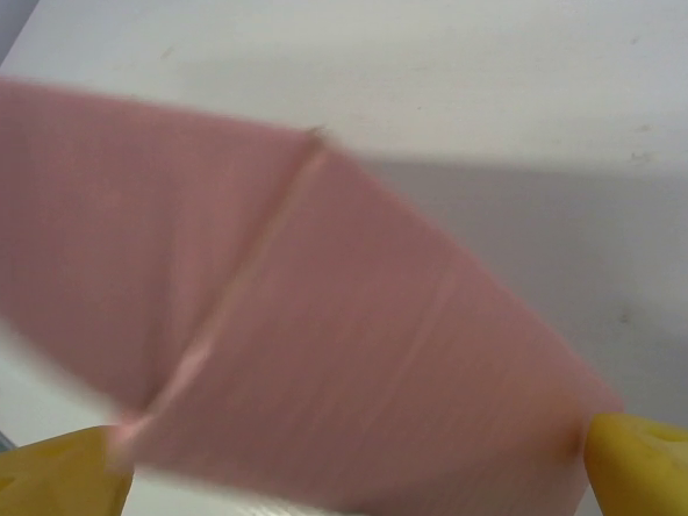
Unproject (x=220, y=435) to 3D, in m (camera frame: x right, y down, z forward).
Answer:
(-0.019, 0.028, 0.071)

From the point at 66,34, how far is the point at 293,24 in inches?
14.16

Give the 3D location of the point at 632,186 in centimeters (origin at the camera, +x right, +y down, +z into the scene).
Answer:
(11.0, -2.7, 17.1)

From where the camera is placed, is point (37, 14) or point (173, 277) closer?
point (173, 277)

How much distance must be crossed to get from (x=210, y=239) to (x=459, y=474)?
67 millimetres

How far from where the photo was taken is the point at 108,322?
2.74 inches

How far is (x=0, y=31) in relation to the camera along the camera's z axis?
0.596 meters

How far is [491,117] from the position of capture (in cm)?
21.2

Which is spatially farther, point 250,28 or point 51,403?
point 250,28

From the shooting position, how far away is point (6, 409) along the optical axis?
1.025ft

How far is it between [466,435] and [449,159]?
15.1cm

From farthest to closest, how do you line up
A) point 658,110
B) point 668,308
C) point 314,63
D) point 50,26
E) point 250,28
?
point 50,26 > point 250,28 > point 314,63 > point 658,110 > point 668,308

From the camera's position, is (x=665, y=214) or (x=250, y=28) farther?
(x=250, y=28)

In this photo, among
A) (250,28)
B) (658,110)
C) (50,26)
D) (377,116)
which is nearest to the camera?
(658,110)

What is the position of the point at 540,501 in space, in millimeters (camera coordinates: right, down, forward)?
(46, 56, 103)

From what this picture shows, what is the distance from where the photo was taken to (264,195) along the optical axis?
7.5 centimetres

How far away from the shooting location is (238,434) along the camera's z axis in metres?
0.072

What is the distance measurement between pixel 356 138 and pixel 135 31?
31.2cm

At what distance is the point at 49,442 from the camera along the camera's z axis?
85mm

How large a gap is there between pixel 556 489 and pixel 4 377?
0.375 metres

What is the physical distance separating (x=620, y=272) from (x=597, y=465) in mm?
95

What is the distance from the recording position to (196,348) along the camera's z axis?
7.0 centimetres

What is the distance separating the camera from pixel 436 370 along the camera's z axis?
84mm
